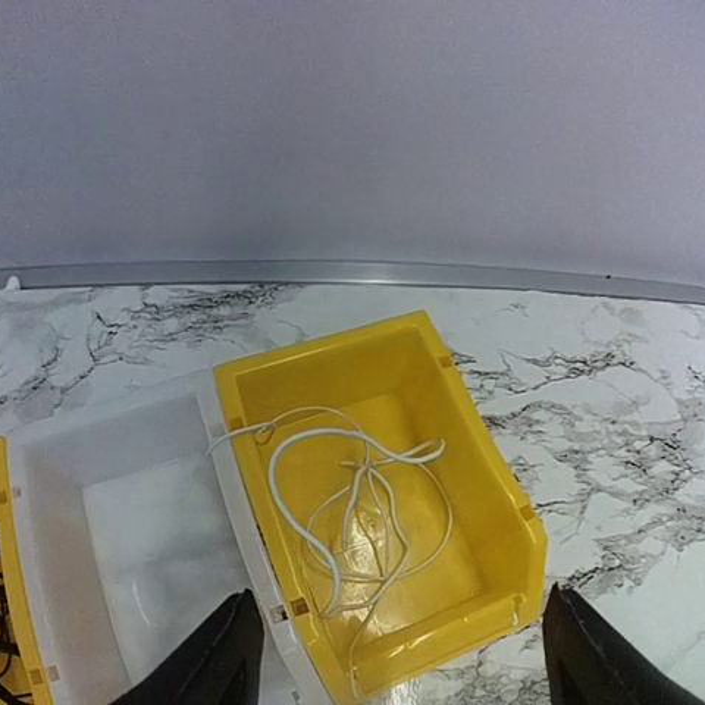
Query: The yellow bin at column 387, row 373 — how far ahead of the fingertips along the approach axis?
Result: 20.9 cm in the pointing direction.
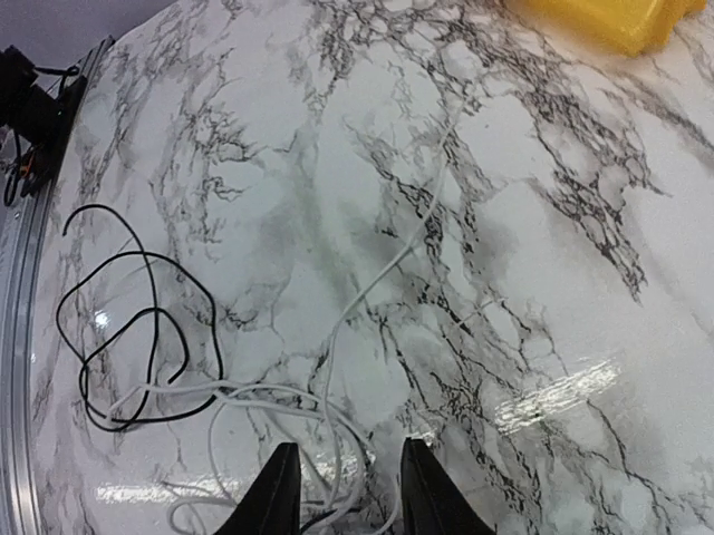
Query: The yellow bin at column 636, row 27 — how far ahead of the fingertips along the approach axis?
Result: 11.2 cm in the pointing direction.
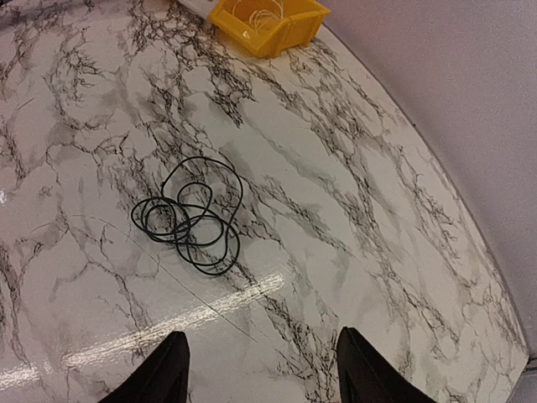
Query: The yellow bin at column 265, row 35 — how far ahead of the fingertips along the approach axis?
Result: 38.2 cm in the pointing direction.
